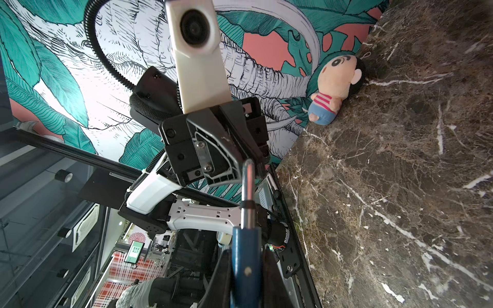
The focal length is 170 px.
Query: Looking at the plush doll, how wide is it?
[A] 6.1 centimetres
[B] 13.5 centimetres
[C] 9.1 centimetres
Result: [C] 9.1 centimetres
